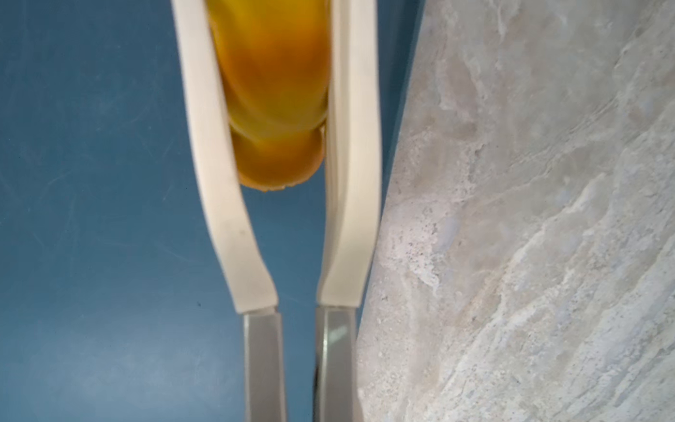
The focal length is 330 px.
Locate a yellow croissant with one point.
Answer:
[275,79]

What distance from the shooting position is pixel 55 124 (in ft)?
0.46

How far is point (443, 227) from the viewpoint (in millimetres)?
187

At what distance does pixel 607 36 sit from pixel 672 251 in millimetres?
121

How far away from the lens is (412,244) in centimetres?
18.5

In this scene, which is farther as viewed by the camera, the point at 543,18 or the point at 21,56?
the point at 543,18

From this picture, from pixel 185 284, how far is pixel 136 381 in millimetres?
59

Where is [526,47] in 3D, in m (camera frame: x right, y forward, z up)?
(0.091, 0.190, 0.073)

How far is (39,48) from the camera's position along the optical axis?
0.455 ft

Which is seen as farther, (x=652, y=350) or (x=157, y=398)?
(x=652, y=350)

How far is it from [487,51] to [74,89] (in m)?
0.20

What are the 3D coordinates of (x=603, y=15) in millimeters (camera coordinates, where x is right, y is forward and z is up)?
(128, 197, 87)

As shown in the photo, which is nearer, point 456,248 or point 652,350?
point 456,248

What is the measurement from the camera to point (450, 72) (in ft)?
0.60

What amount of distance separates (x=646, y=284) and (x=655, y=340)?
0.121ft

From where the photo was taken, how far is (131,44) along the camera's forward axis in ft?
0.48

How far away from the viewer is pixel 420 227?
0.607ft

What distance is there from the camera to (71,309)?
145mm
